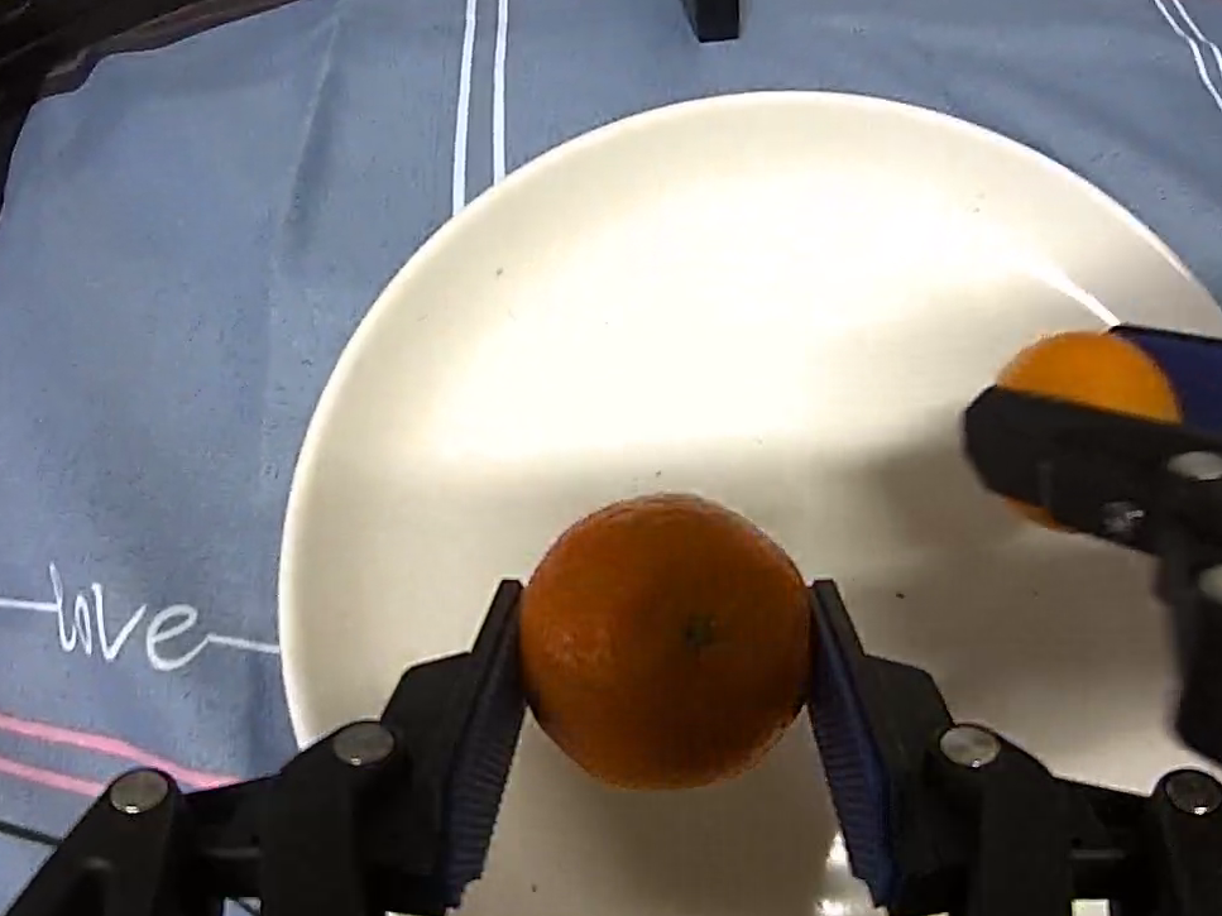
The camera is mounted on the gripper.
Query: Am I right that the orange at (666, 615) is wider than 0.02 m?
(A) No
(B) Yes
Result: B
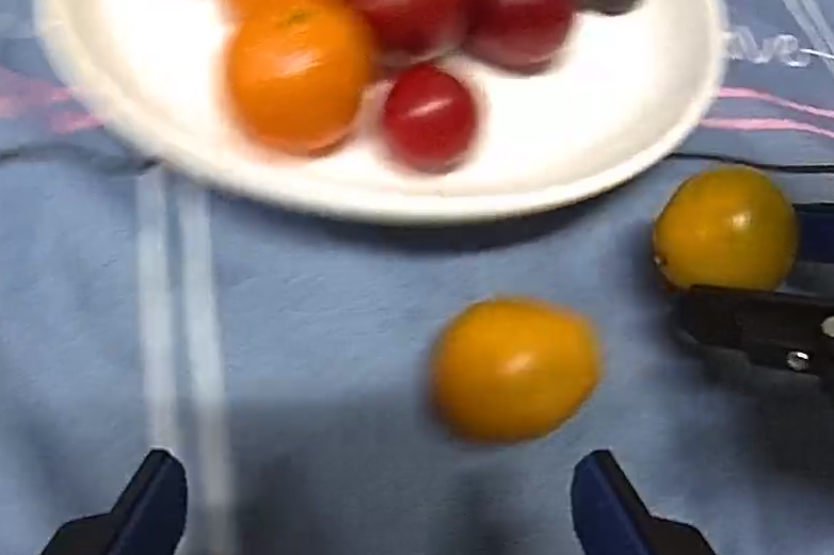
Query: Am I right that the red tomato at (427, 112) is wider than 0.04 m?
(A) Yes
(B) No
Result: B
